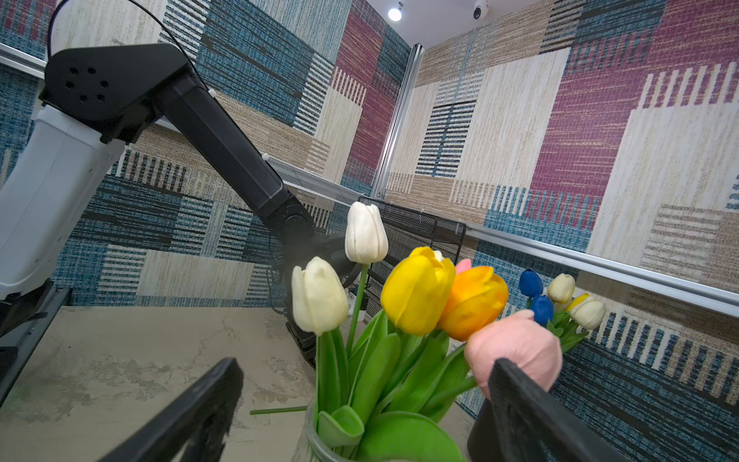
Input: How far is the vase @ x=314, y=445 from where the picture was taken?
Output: It's about 0.165 metres away.
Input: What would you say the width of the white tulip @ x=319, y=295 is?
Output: 0.033 metres or so.
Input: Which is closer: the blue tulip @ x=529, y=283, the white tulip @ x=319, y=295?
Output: The white tulip, it seems.
